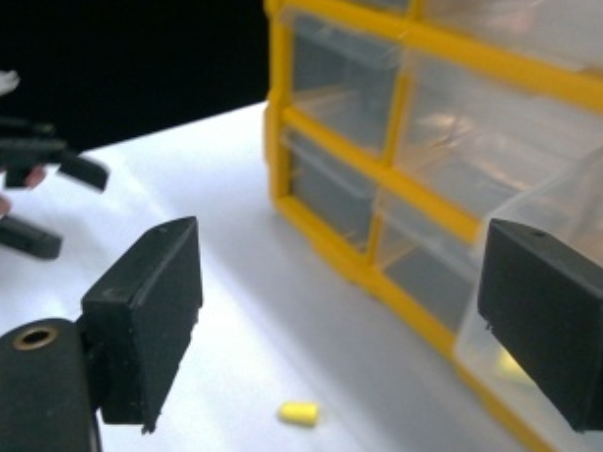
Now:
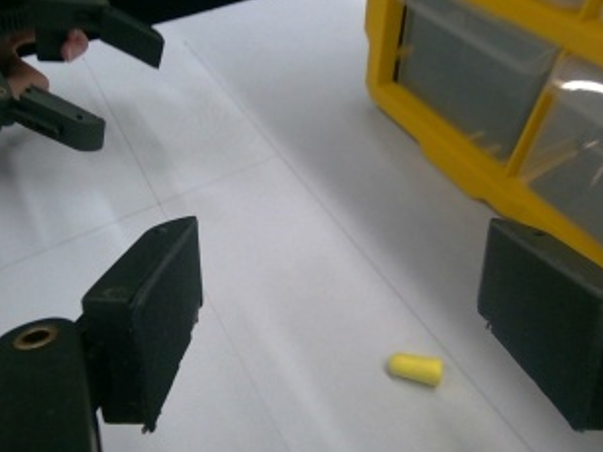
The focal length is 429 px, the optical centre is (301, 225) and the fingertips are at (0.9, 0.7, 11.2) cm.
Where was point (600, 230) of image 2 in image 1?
[430, 302]
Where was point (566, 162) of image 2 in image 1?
[405, 254]
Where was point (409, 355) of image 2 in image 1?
[294, 403]
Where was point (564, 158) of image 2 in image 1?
[404, 252]
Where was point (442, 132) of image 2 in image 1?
[324, 233]
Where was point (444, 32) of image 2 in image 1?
[316, 164]
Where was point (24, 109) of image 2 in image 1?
out of view
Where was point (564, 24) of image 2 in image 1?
[376, 170]
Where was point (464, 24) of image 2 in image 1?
[325, 163]
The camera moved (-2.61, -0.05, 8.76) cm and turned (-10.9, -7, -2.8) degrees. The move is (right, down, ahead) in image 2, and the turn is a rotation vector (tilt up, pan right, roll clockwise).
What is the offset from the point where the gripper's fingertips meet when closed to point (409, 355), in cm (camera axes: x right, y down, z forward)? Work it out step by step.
In image 1: (294, 403)
Lens distortion: small
With the camera's turn undone = (294, 403) rotated by (10.9, 7, 2.8) degrees = (339, 315)
Shift in x = 339 − 409 = -70 px
Pixels from centre = 339 − 301 = 38 px
Depth = (focal length × move right − pixels from centre × move ahead) / shift = (429 × (-2.61) − 38 × 8.76) / (-70) = (-1119.69 − 332.88) / (-70) = -1452.57 / (-70) = 20.8 cm
Right of the camera = (x − centre x) × depth / focal length = (409 − 301) × 20.8 / 429 = 5.2 cm
Down from the camera = (y − centre y) × depth / focal length = (355 − 225) × 20.8 / 429 = 6.3 cm
Offset = (right, down, depth) − fingertips = (5.2, 6.3, 20.8) − (0.9, 0.7, 11.2) = (4.3, 5.6, 9.6) cm
Is that point where the fingertips would close? no
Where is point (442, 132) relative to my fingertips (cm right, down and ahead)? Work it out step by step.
In image 1: (324, 233)
Lens distortion: small
With the camera's turn undone = (324, 233) rotated by (10.9, 7, 2.8) degrees = (380, 153)
Shift in x = 380 − 442 = -62 px
Pixels from centre = 380 − 301 = 79 px
Depth = (focal length × move right − pixels from centre × move ahead) / shift = (429 × (-2.61) − 79 × 8.76) / (-62) = (-1119.69 − 692.04) / (-62) = -1811.73 / (-62) = 29.2 cm
Right of the camera = (x − centre x) × depth / focal length = (442 − 301) × 29.2 / 429 = 9.6 cm
Down from the camera = (y − centre y) × depth / focal length = (132 − 225) × 29.2 / 429 = -6.3 cm
Offset = (right, down, depth) − fingertips = (9.6, -6.3, 29.2) − (0.9, 0.7, 11.2) = (8.7, -7.0, 18.0) cm
Is that point where the fingertips would close? no
